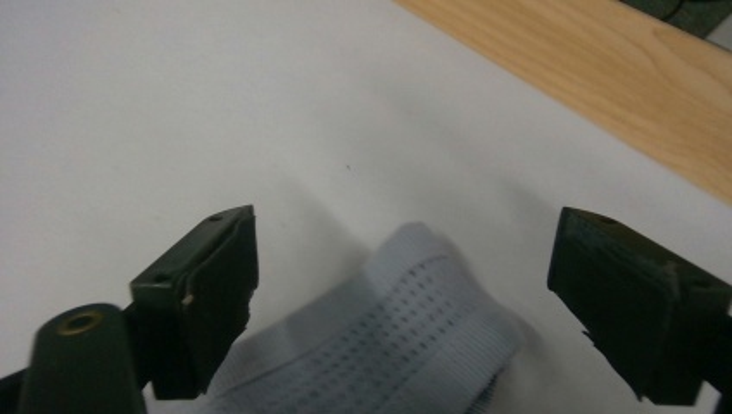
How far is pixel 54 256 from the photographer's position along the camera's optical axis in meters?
0.15

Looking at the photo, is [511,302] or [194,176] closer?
[511,302]

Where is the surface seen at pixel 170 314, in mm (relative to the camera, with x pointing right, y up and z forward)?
(-33, -18, 62)

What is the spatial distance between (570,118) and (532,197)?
4.1 cm

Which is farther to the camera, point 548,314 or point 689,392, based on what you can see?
point 548,314

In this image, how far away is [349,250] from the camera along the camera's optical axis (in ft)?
0.45

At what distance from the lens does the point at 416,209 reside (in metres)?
0.14

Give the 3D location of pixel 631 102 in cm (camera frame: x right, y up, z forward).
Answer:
(12.7, 5.0, 17.8)

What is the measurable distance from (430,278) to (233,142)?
0.10 metres

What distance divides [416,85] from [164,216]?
12.0 centimetres

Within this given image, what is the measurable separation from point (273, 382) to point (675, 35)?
24.8 centimetres

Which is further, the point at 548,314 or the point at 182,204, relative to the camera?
the point at 182,204

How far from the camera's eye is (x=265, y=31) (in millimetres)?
190

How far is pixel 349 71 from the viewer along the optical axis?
174 mm

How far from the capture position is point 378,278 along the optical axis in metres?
0.11

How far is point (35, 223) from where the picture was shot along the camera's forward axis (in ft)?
0.50

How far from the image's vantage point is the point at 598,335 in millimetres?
79
